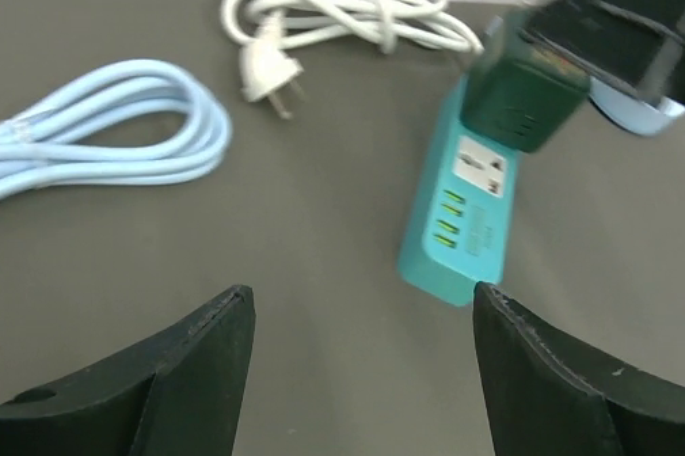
If someone blew on the dark green adapter @ (524, 88) from the side facing the middle of the photo, which way would it drift in the image, left or right? right
Suppose the image is cut in two down the middle and only the right piece is saved. Is the dark green adapter @ (524, 88) in the saved piece? yes
